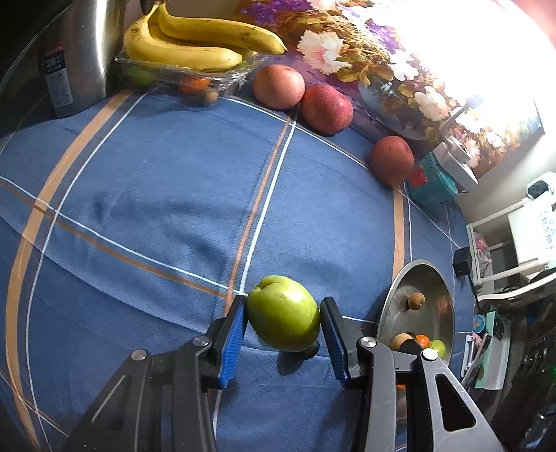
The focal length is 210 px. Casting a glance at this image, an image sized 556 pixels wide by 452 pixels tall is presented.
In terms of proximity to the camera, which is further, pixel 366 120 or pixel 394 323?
pixel 366 120

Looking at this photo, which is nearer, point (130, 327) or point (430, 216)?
point (130, 327)

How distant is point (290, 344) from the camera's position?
10.6 centimetres

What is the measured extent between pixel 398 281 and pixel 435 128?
30.5 cm

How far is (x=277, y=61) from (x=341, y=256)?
302 mm

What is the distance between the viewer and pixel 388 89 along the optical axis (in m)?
0.24

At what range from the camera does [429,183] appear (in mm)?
305

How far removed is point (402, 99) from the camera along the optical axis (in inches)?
9.91

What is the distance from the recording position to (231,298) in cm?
17.1

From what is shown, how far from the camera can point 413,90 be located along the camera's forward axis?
23.0cm

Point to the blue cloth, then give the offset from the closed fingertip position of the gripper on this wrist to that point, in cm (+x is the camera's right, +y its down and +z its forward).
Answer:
(156, 209), offset (-10.9, -6.6, 3.2)

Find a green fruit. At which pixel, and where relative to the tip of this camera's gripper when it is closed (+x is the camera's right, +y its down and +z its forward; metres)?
(283, 315), offset (0.001, 0.001, -0.027)

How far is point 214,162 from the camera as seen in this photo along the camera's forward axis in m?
0.20

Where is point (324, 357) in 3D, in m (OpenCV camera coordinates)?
(0.043, 0.112, 0.189)

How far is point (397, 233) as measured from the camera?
0.946 feet

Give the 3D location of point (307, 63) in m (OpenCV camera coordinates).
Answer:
(0.040, -0.277, 0.237)

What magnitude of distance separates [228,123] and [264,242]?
0.15 metres

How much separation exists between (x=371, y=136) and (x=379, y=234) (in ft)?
0.65

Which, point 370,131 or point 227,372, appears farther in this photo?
point 370,131
